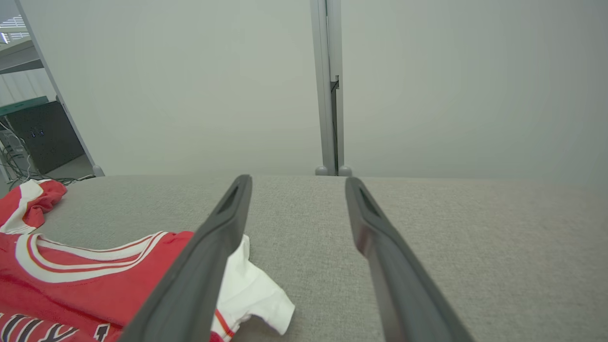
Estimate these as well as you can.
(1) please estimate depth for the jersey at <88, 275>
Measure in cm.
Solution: 23.0 centimetres
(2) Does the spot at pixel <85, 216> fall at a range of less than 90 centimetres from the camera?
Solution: Yes
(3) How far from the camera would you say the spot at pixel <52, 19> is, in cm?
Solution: 70.2 centimetres
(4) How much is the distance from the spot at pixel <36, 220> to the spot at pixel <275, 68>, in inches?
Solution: 22.6 inches
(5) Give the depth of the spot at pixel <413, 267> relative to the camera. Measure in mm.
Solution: 66 millimetres
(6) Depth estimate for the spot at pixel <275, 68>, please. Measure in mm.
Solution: 628 millimetres
